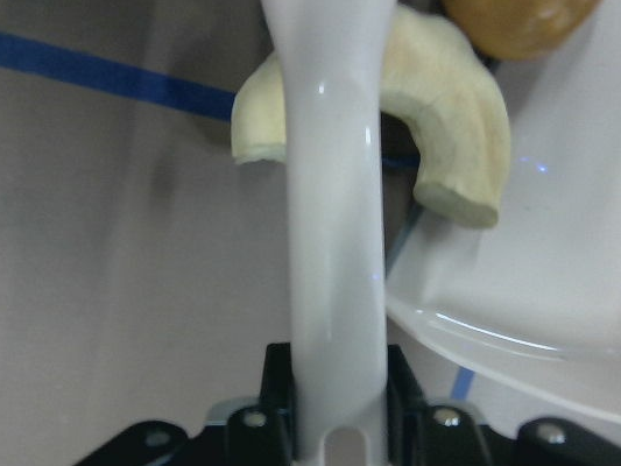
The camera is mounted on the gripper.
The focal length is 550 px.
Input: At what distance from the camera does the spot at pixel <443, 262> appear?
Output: The depth is 23.3 centimetres.
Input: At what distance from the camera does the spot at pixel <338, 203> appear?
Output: The depth is 13.3 centimetres.
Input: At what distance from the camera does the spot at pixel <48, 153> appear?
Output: The depth is 17.1 centimetres.
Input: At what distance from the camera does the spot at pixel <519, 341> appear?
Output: The depth is 25.8 centimetres.
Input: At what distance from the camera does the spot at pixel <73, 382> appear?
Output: The depth is 19.2 centimetres.
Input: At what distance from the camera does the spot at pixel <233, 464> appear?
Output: The depth is 9.3 centimetres.
